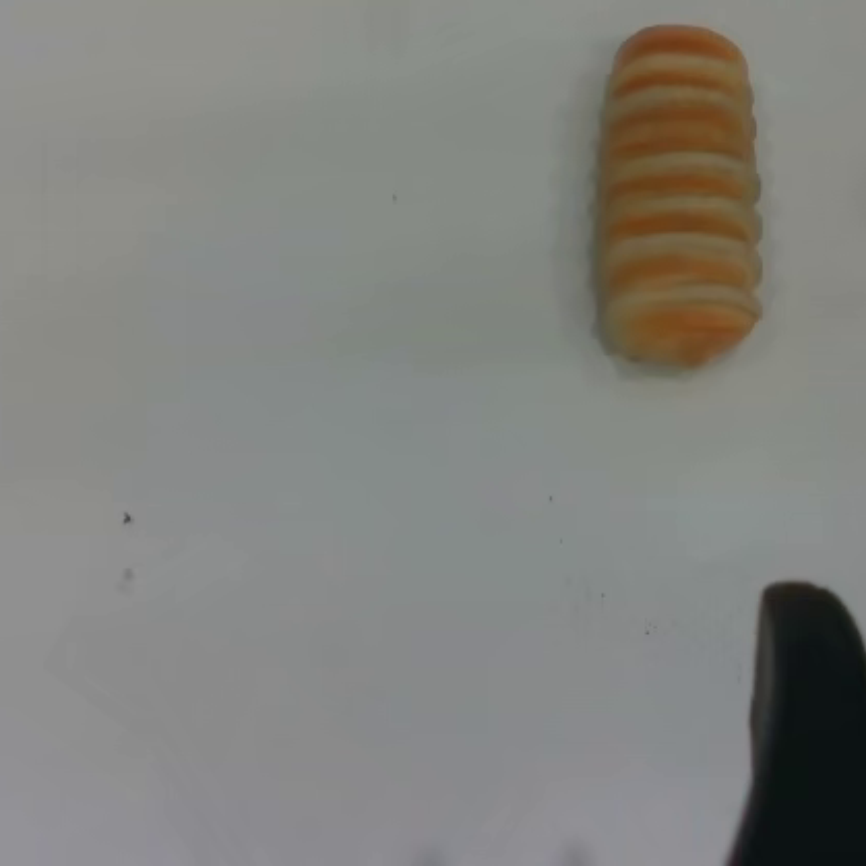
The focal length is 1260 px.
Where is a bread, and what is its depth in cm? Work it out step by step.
Location: (678, 178)
Opposite edges: (677, 25), (677, 364)
Size in pixels = 364 - 25 = 339 px
Physical size ~ 14.2 cm
Depth = focal length * physical size / size in pixels = 1260 * 14.2 / 339 = 52.8 cm
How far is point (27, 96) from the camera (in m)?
0.532
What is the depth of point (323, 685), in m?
0.448
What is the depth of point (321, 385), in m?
0.491
